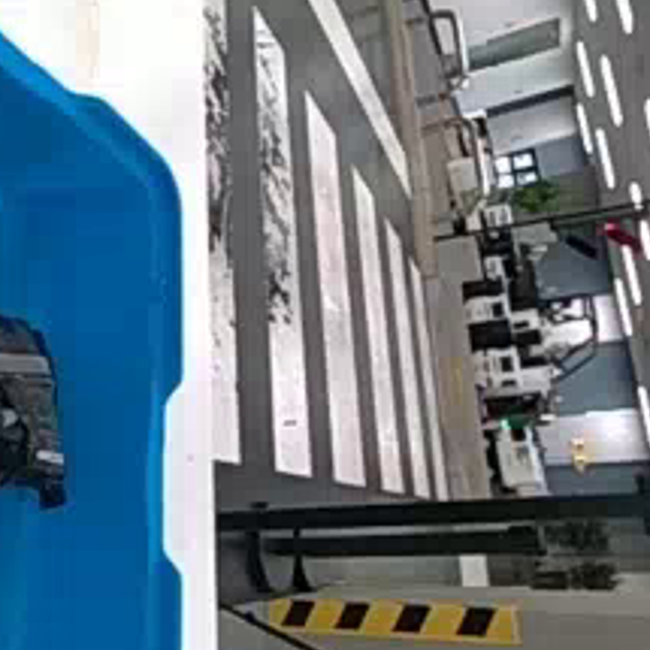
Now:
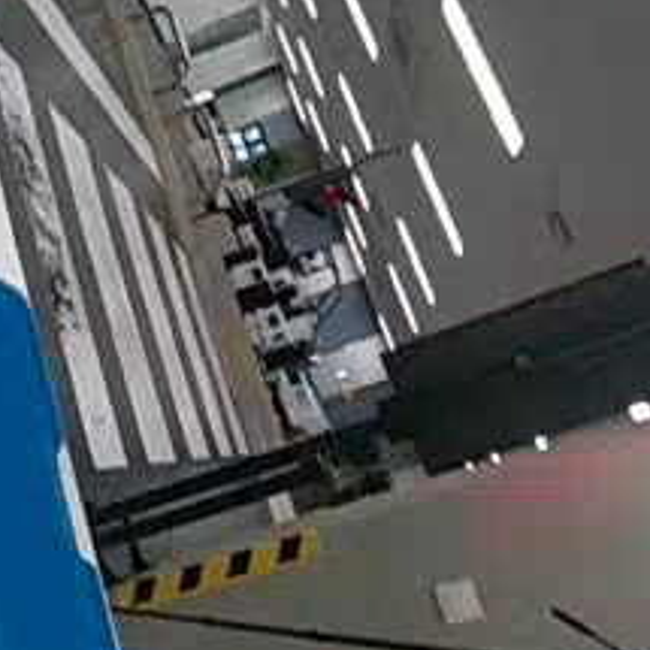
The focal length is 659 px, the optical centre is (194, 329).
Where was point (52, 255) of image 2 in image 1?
[278, 244]
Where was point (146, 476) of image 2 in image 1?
[328, 491]
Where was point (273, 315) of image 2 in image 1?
[507, 359]
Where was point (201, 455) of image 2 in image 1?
[393, 486]
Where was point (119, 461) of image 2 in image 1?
[303, 468]
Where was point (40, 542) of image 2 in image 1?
[114, 510]
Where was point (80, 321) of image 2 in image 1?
[292, 316]
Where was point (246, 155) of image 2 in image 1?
[510, 182]
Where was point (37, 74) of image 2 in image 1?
[301, 62]
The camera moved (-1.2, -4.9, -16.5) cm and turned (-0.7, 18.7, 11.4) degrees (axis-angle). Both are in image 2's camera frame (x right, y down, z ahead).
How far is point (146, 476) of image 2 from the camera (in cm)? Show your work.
In image 1: (328, 491)
Lens distortion: small
With the camera's turn undone = (328, 491) rotated by (0.7, -18.7, -11.4) degrees = (140, 472)
Shift in x = 140 − 146 = -6 px, too small to triangulate
Depth by eye ≈ 334.7 cm
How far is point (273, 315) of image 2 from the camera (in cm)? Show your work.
In image 1: (507, 359)
Lens distortion: small
With the camera's turn undone = (507, 359) rotated by (0.7, -18.7, -11.4) degrees = (272, 312)
Shift in y = 312 − 315 = -3 px, too small to triangulate
Depth by eye ≈ 1005.5 cm
